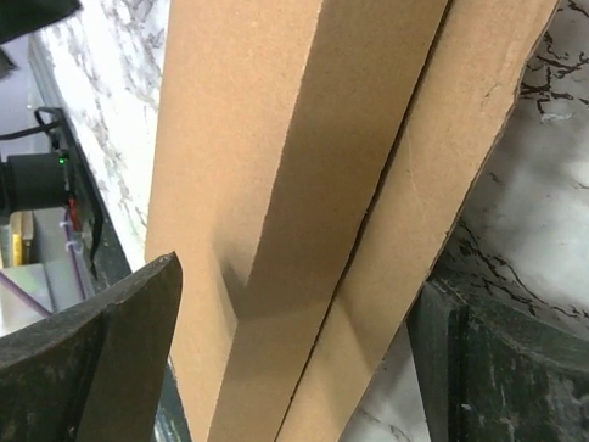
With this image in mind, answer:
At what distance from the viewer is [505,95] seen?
0.298ft

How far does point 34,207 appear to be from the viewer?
1.727ft

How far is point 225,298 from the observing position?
6.18 inches

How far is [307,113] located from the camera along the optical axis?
0.366ft

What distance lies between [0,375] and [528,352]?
74 mm

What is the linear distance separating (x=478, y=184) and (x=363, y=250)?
37 millimetres

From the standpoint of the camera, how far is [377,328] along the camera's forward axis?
13.4 cm

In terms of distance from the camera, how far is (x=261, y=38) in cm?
12.4

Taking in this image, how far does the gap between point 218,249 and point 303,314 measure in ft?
0.117

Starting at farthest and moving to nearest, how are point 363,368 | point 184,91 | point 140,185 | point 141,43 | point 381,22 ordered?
point 140,185
point 141,43
point 184,91
point 363,368
point 381,22

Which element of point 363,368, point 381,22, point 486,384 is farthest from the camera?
point 363,368

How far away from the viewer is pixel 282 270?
0.140 metres

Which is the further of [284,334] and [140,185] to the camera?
[140,185]

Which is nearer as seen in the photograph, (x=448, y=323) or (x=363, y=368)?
(x=448, y=323)

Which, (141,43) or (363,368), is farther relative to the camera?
(141,43)

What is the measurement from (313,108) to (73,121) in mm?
500

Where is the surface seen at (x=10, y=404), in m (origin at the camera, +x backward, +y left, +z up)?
(-0.063, 0.036, -0.024)

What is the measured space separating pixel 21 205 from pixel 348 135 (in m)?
0.499

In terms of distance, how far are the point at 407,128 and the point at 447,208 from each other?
0.078ft

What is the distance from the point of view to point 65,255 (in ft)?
2.251

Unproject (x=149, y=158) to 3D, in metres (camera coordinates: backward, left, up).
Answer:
(-0.344, 0.103, 0.044)

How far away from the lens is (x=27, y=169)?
510 millimetres

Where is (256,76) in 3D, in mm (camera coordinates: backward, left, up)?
(-127, 10, 39)
